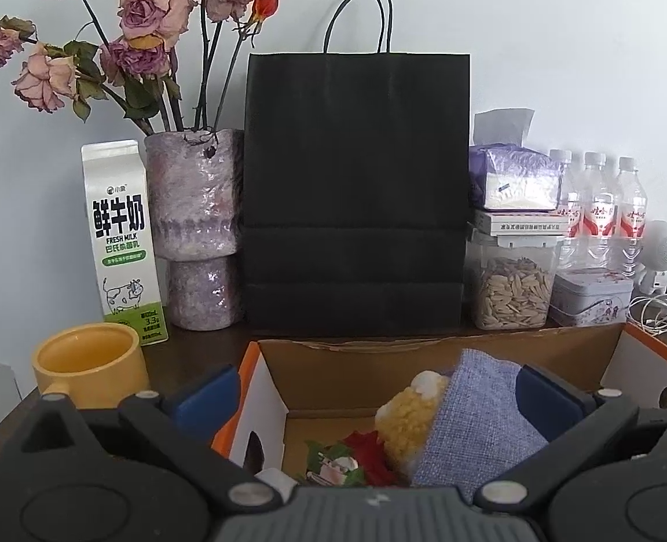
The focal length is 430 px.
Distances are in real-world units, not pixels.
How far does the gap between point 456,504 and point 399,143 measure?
438 mm

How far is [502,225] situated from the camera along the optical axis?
42.8cm

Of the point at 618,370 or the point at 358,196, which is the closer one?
the point at 618,370

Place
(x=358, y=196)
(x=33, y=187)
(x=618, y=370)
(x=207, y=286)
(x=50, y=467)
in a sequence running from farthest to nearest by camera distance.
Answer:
(x=33, y=187) > (x=207, y=286) > (x=358, y=196) > (x=618, y=370) > (x=50, y=467)

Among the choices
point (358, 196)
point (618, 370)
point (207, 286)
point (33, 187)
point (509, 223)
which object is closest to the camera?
point (618, 370)

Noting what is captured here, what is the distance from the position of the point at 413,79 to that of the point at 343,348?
11.84 inches

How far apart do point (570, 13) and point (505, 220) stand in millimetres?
379

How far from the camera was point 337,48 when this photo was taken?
0.517 meters

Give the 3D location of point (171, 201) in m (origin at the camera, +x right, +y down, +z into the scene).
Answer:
(-0.184, -0.076, 0.459)

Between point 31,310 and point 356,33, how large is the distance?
0.704 meters

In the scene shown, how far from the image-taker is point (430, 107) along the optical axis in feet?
1.441

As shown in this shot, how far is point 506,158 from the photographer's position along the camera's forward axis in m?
0.428

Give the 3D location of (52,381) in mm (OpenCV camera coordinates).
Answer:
(-199, 77, 250)

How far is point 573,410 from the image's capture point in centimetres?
9.0

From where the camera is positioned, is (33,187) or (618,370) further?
(33,187)

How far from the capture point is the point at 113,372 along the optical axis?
0.897 ft

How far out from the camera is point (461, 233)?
467 mm

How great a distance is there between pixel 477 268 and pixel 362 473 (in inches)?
13.64

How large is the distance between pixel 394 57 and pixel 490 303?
307 millimetres

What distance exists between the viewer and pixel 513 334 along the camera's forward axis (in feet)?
1.062

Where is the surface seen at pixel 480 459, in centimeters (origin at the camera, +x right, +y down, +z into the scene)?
(6.5, 8.7, 17.6)

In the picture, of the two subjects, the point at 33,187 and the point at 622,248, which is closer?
the point at 622,248

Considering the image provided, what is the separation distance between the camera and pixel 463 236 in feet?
1.536
